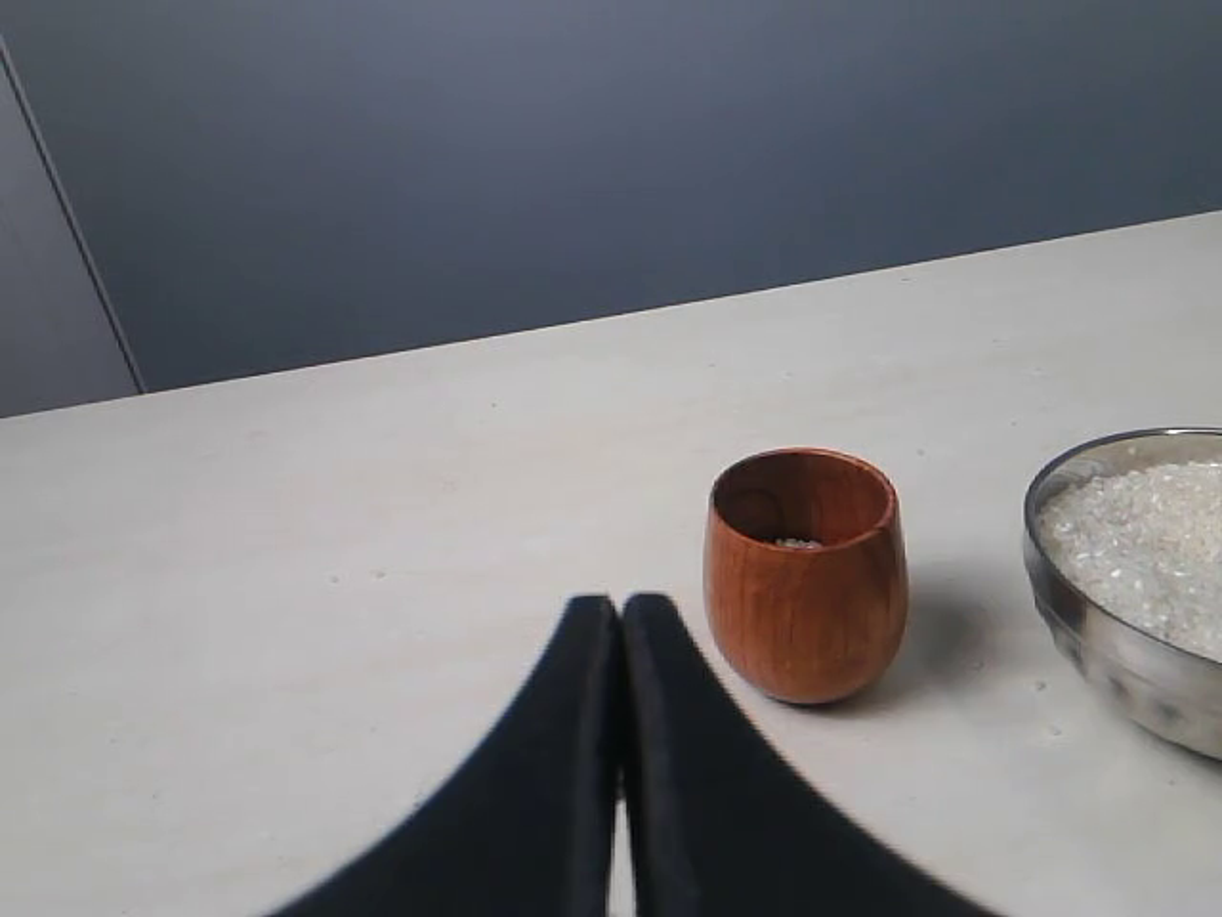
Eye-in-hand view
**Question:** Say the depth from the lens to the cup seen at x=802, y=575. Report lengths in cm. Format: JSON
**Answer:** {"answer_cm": 31.7}

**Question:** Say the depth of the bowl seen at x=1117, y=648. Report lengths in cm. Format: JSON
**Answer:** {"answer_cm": 29.3}

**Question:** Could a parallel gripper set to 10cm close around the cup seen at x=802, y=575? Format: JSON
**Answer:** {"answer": true}

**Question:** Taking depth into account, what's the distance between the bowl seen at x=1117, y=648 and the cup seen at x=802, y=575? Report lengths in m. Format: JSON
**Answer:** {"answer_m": 0.097}

